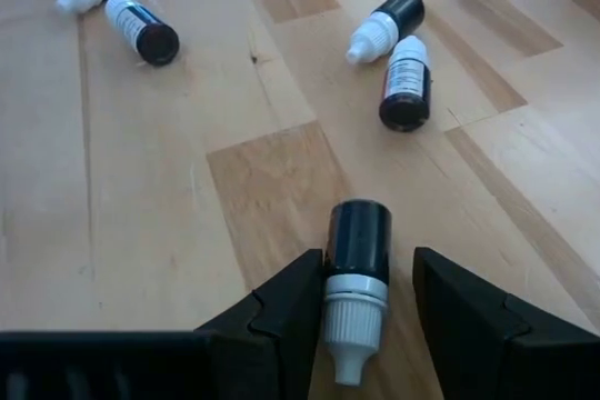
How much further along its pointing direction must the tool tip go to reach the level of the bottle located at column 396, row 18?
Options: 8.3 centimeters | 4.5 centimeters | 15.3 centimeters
8.3 centimeters
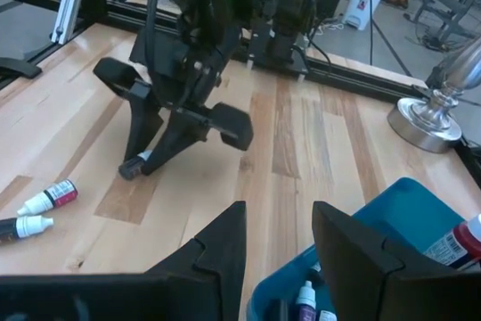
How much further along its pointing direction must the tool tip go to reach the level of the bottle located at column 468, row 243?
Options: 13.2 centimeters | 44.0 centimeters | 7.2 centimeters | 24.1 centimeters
13.2 centimeters
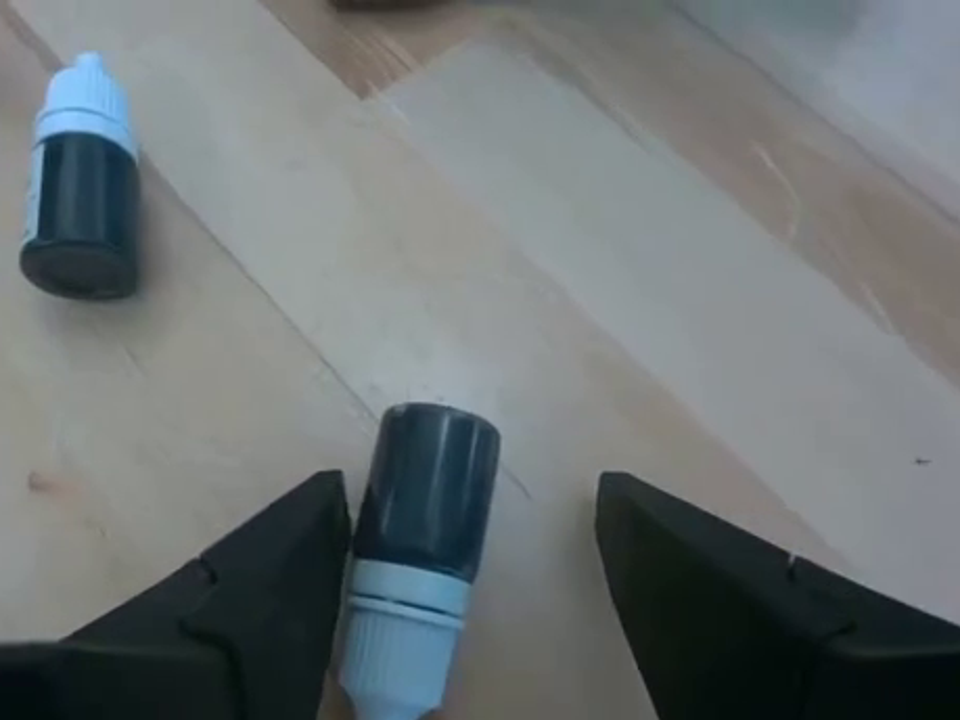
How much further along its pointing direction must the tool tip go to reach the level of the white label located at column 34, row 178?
1.9 centimeters
